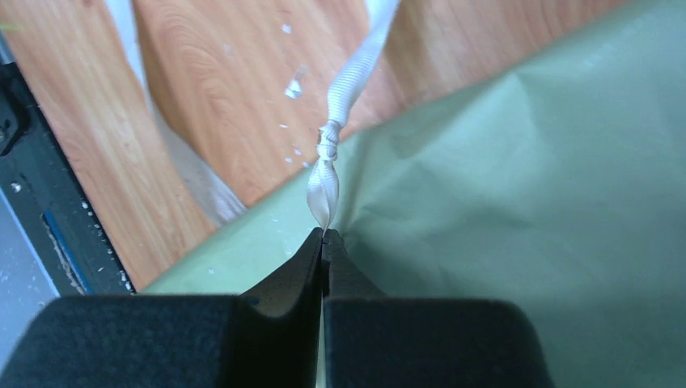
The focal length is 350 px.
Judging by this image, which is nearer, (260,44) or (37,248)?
(260,44)

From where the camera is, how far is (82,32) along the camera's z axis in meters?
0.240

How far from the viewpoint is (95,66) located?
0.243 metres

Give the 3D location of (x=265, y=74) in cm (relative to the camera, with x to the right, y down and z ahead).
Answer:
(-3.9, -6.2, 18.2)

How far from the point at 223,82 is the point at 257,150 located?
0.043 metres

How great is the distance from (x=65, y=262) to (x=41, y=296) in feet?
0.291

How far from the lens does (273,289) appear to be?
0.082 m

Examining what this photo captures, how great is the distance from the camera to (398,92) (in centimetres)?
15.4

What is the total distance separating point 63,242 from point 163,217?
154 millimetres

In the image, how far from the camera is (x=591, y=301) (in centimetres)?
12.0

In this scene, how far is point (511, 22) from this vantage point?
0.129 meters

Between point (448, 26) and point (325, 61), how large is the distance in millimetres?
57

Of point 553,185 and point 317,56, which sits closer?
point 553,185

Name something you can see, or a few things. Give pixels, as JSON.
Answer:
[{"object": "cream ribbon", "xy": [344, 89]}]

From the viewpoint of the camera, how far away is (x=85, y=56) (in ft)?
0.805

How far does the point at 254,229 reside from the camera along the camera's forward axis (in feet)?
0.658

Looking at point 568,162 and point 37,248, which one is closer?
point 568,162

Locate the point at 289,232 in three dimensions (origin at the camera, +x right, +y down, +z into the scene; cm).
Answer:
(-2.8, 2.2, 19.0)
